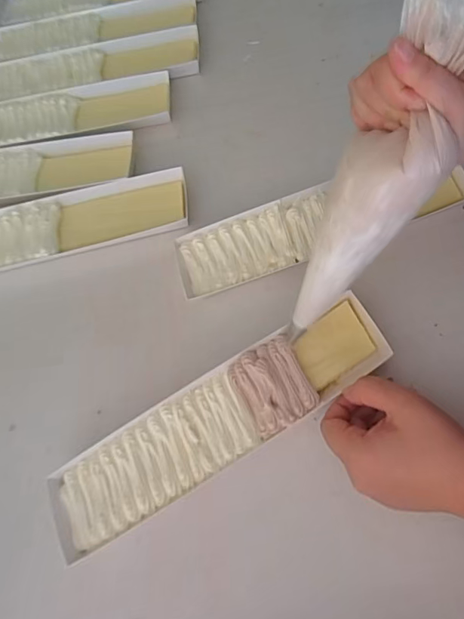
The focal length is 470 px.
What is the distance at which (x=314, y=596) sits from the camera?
41.3 cm

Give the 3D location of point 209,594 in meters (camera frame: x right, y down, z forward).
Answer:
(-0.009, 0.206, 0.431)

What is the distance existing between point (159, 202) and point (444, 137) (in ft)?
1.068

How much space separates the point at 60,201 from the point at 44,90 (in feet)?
0.581

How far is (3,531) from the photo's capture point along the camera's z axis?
1.582 feet

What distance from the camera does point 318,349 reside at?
43.3 centimetres

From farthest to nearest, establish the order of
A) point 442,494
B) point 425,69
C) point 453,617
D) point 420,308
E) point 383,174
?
point 420,308 → point 453,617 → point 442,494 → point 383,174 → point 425,69

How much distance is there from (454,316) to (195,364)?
24.6cm

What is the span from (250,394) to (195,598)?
0.153m

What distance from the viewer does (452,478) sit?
329mm

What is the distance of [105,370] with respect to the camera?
49.6cm

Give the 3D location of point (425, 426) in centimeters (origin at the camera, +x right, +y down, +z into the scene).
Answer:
(14.0, 7.4, 33.9)

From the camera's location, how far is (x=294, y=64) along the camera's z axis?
540mm

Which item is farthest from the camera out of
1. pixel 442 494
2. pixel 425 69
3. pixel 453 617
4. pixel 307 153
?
pixel 307 153

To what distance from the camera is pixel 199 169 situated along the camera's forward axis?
52.9 cm

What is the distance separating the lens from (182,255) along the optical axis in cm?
48.0

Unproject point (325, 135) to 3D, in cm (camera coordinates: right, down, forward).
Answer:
(11.2, -21.0, 50.3)

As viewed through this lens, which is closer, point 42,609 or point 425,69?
point 425,69

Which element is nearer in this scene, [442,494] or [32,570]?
[442,494]

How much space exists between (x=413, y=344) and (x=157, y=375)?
240mm

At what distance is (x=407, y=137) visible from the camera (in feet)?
0.908

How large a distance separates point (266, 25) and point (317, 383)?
47.3 cm

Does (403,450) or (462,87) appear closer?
(462,87)
